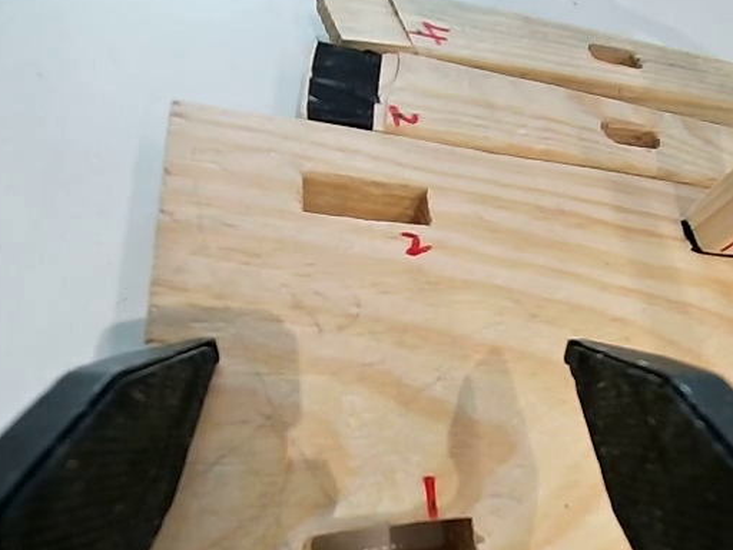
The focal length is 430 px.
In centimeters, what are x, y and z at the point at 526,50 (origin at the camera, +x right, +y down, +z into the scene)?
(6.6, -9.1, 18.8)

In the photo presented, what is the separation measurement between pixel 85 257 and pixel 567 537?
0.474 ft

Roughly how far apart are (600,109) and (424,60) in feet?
0.249

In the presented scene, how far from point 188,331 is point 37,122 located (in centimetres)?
8.9

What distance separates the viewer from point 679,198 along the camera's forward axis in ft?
0.532

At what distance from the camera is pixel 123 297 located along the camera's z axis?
12.3 centimetres

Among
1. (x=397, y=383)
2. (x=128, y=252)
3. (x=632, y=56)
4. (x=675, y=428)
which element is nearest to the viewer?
(x=675, y=428)

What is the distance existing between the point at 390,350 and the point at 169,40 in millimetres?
138

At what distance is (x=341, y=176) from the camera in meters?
0.137

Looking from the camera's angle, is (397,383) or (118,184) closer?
(397,383)

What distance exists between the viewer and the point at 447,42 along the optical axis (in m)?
0.176

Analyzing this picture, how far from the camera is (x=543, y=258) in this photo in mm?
134

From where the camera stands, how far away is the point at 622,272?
0.138 metres

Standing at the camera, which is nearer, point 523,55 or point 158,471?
point 158,471

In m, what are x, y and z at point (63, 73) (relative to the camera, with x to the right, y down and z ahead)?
(-0.094, -0.062, 0.150)

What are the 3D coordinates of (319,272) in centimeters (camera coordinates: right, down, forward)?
(-1.2, 0.0, 11.4)

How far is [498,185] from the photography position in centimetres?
14.7

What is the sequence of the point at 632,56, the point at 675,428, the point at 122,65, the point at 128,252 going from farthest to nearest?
the point at 632,56, the point at 122,65, the point at 128,252, the point at 675,428

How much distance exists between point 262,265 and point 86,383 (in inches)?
2.02

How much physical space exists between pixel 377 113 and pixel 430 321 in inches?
3.01

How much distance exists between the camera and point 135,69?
15.7 cm

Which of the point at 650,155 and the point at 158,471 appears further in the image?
the point at 650,155

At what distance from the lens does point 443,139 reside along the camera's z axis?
153 mm
